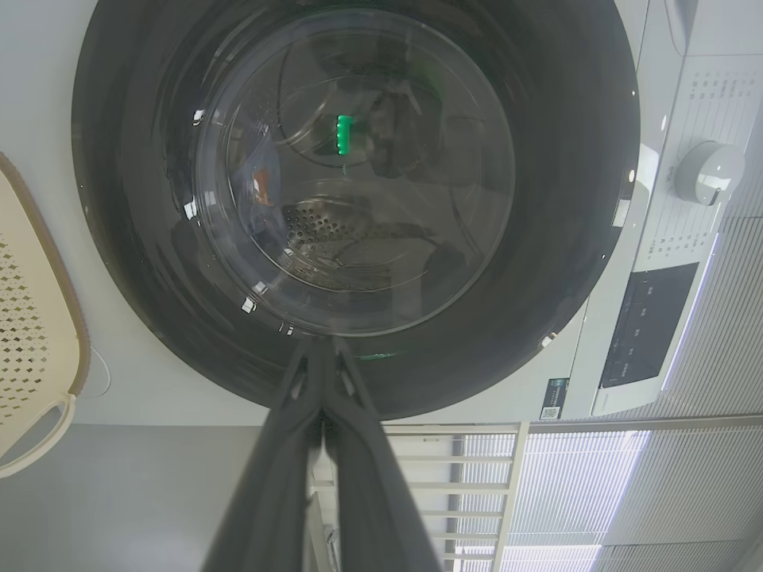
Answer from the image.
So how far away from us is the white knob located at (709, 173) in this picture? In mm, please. 333 mm
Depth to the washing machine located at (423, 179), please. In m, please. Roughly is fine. 0.37 m
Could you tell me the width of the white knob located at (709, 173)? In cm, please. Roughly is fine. 5 cm
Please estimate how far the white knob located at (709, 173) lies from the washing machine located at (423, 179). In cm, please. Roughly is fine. 26 cm
